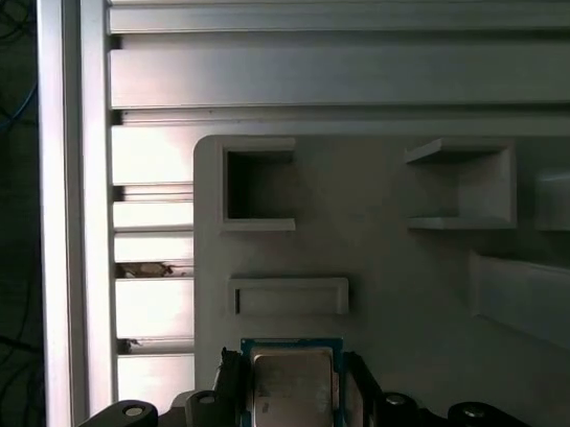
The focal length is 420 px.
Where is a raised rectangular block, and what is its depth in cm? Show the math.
Location: (288, 295)
Edges: (230, 296), (348, 296)
Size in the image = 348 - 230 = 118 px
Real size ≈ 5.7 cm
Depth = focal length · real size / size in the image = 420 · 5.7 / 118 = 20.3 cm
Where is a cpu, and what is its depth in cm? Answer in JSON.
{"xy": [291, 395], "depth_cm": 14.7}
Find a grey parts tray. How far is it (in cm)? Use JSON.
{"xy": [401, 301], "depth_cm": 21.0}
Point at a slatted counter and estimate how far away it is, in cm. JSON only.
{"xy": [348, 60], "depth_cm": 21.7}
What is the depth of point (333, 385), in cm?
14.8
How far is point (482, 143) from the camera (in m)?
0.17
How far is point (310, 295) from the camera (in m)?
0.20
